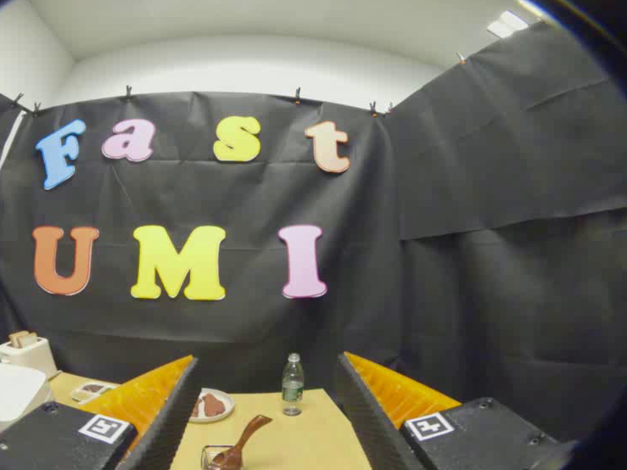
Input: Of the two, the small bottle seen at (293, 383) and the wooden spoon seen at (245, 439), which is closest to the camera?
Output: The wooden spoon
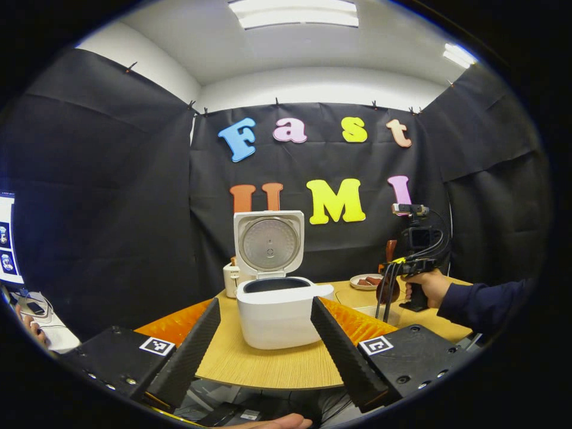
Input: Of the two, the rice cooker seen at (278, 309) and pixel (202, 282), which is closest to the camera?
Output: The rice cooker seen at (278, 309)
